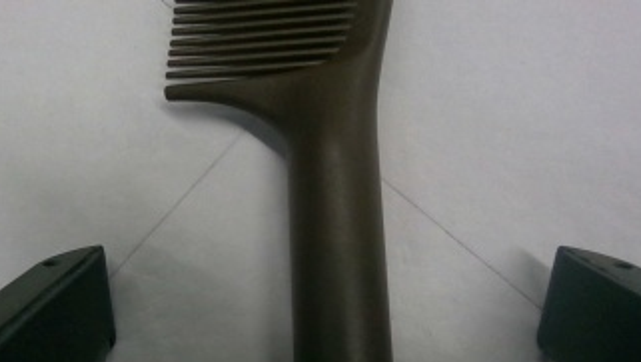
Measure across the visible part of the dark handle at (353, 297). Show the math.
Physical span: about 1.7 cm
Endpoints: (294, 299), (386, 296)
Span in the image = sqrt((386 - 294)^2 + (299 - 296)^2) = 92 px
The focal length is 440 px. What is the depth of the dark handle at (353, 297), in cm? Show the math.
Depth = focal length * physical span / span in the image = 440 * 1.7 / 92 = 8.1 cm
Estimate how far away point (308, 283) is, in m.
0.081
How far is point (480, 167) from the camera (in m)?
0.098
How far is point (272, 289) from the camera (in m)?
0.096
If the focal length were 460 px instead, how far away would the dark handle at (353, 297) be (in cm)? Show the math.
Depth = focal length * physical span / span in the image = 460 * 1.7 / 92 = 8.5 cm
